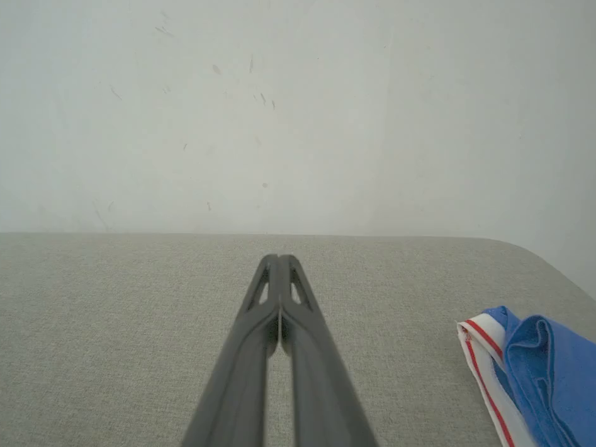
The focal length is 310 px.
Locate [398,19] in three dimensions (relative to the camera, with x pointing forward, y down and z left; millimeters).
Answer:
(485, -319, -156)

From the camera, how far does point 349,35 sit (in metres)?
0.499

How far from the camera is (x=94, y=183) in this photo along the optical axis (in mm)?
648

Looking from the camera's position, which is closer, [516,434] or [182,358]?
[516,434]

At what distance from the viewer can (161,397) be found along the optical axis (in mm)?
235

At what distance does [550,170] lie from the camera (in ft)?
1.903

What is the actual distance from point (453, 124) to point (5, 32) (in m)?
0.828

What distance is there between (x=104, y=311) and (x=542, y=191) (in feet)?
2.441

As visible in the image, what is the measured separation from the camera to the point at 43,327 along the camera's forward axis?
0.295m

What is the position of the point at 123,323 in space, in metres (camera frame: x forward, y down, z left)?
(0.302, 0.101, 0.177)

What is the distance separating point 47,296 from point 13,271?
11.5 cm

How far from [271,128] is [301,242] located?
0.234 meters

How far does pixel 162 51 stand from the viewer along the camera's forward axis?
0.520 meters

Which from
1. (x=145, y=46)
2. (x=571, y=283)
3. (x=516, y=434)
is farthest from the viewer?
(x=145, y=46)

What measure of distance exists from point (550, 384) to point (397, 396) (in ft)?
0.332

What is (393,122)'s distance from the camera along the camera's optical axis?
55.8cm

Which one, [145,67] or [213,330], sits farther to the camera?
[145,67]

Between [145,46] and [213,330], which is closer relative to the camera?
[213,330]

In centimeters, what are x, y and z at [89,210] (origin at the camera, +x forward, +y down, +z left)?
(68.2, -2.9, 47.8)

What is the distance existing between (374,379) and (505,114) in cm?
51.5

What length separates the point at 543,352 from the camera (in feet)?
0.741

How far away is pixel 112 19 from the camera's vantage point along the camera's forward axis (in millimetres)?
500

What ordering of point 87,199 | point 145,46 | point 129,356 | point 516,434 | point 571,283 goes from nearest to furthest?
point 516,434
point 129,356
point 571,283
point 145,46
point 87,199
